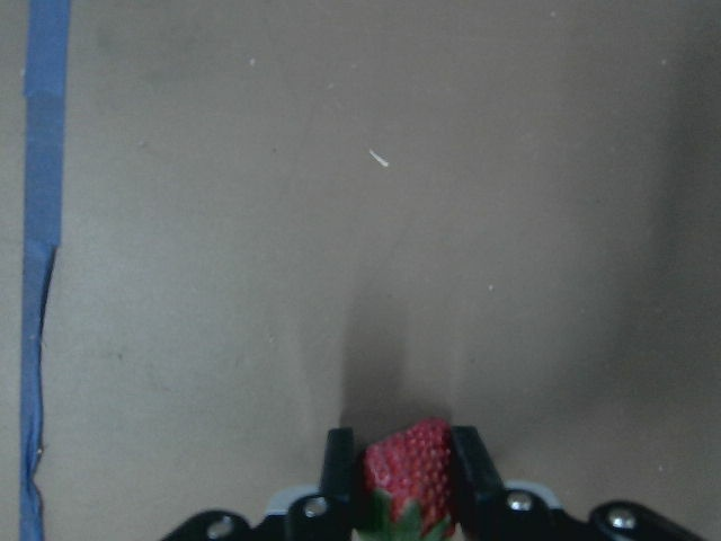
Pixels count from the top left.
distance the surface at x=185, y=438 to the surface at x=96, y=189 - 7.6 cm
measured distance the surface at x=11, y=319 to the surface at x=454, y=197 - 12.9 cm
the surface at x=11, y=319 depth value - 14.7 cm
camera depth of the surface at x=454, y=197 - 14.5 cm
range to the surface at x=96, y=189 - 14.2 cm
the surface at x=331, y=206–the surface at x=20, y=81 distance - 8.7 cm
